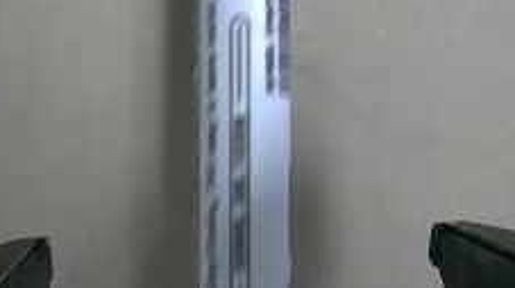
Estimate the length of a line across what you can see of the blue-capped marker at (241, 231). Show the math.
Actual size ≈ 1.2 cm
Endpoints: (197, 231), (285, 231)
Size in the image = 285 - 197 = 88 px
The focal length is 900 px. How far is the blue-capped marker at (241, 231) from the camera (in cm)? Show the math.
Distance = focal length × actual size / size in the image = 900 × 1.2 / 88 = 12.3 cm
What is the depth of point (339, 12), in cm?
13.3
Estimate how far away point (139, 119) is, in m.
0.133
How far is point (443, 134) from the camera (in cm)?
13.1
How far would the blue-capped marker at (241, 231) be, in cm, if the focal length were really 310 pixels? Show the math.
Distance = focal length × actual size / size in the image = 310 × 1.2 / 88 = 4.2 cm
